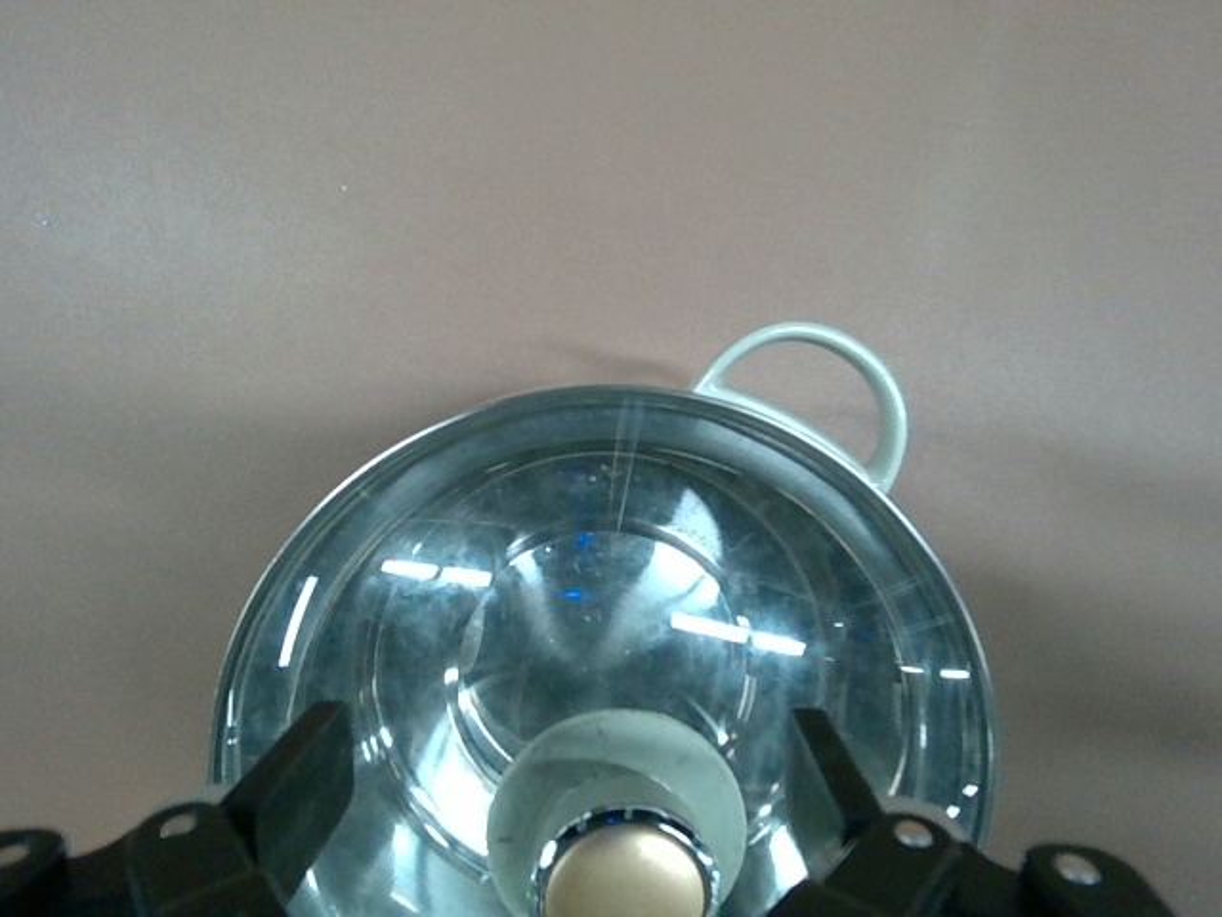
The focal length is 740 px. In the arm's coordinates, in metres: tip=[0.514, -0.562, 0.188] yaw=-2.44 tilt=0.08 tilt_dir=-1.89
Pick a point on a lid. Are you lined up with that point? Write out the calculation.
Lid: pixel (562, 554)
Where the gripper would land: (570, 577)
Gap right in the picture ≈ -0.003 m
Gap up in the picture ≈ 0.022 m
Picture right, in the arm's axes = (cos(yaw), sin(yaw)) = (cos(-2.44), sin(-2.44)) = (-0.764, -0.645)
Picture up, in the arm's axes = (-sin(yaw), cos(yaw)) = (0.645, -0.764)
Move = gap right * picture right + gap up * picture up = -0.003 * (-0.764, -0.645) + 0.022 * (0.645, -0.764) = (0.016, -0.015) m
Target = tip + move = (0.514, -0.562) + (0.016, -0.015) = (0.530, -0.577) m
Distance to move = sqrt(0.016^2 + (-0.015)^2) = 0.022 m
Lined up (within 0.02 m)? 0.022 >= 0.02, so no
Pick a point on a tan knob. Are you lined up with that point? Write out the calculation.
Tan knob: pixel (625, 870)
Where the gripper would land: (570, 577)
Gap right in the picture ≈ 0.012 m
Gap up in the picture ≈ -0.030 m
Picture right, in the arm's axes = (cos(yaw), sin(yaw)) = (cos(-2.44), sin(-2.44)) = (-0.764, -0.645)
Picture up, in the arm's axes = (-sin(yaw), cos(yaw)) = (0.645, -0.764)
Move = gap right * picture right + gap up * picture up = 0.012 * (-0.764, -0.645) + (-0.030) * (0.645, -0.764) = (-0.029, 0.015) m
Target = tip + move = (0.514, -0.562) + (-0.029, 0.015) = (0.485, -0.547) m
Distance to move = sqrt((-0.029)^2 + 0.015^2) = 0.033 m
Lined up (within 0.02 m)? 0.033 >= 0.02, so no
